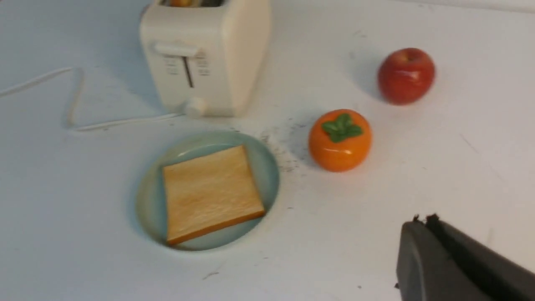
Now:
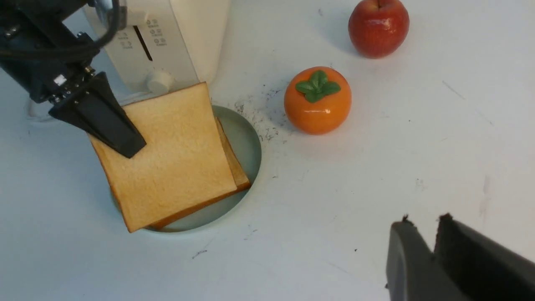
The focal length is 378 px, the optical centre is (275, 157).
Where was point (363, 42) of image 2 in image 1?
[389, 90]
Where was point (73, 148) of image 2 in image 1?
[107, 157]
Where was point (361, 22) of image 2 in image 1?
[390, 72]
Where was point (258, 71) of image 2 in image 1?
[287, 105]
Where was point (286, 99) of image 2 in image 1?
[311, 137]
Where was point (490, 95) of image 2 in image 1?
[507, 155]
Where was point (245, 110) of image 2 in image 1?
[269, 141]
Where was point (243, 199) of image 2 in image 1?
[257, 226]
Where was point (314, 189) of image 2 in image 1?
[327, 225]
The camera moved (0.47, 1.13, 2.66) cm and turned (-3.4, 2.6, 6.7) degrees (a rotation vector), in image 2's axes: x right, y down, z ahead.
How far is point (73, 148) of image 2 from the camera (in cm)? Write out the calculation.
Match in image 1: (107, 157)
Lens distortion: small
Corrected for the turn = (107, 157) rotated by (3.4, -2.6, -6.7) degrees = (86, 155)
Disparity in x = 86 − 73 = 13 px
Pixels from centre = 86 − 275 = -189 px
Depth = (focal length × move right − pixels from centre × move ahead) ÷ disparity = (378 × 0.47 − (-189) × 2.66) ÷ 13 = (177.66 − (-502.74)) ÷ 13 = 680.4 ÷ 13 = 52.3 cm
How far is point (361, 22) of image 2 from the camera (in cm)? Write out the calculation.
Match in image 1: (390, 72)
Lens distortion: small
Corrected for the turn = (390, 72) rotated by (3.4, -2.6, -6.7) degrees = (361, 37)
Disparity in y = 37 − 22 = 15 px
Pixels from centre = 37 − 157 = -120 px
Depth = (focal length × move down − pixels from centre × move ahead) ÷ disparity = (378 × 1.13 − (-120) × 2.66) ÷ 15 = (427.14 − (-319.2)) ÷ 15 = 746.34 ÷ 15 = 49.8 cm
